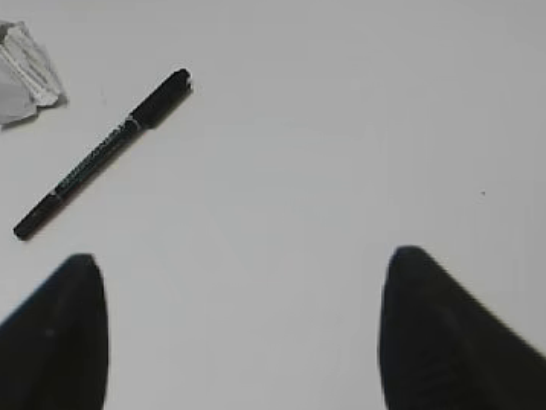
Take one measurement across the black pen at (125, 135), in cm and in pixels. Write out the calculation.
True size ≈ 13.4 cm
Edges: (21, 238), (188, 75)
Size in pixels = sqrt((188 - 21)^2 + (238 - 75)^2) = 233 px
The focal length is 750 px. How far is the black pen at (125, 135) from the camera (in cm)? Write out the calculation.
Distance = focal length * true size / size in pixels = 750 * 13.4 / 233 = 43.1 cm
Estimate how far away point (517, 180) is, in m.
0.41
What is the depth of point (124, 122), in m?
0.42
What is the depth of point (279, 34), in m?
0.48
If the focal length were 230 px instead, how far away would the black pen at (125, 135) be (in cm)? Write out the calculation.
Distance = focal length * true size / size in pixels = 230 * 13.4 / 233 = 13.2 cm
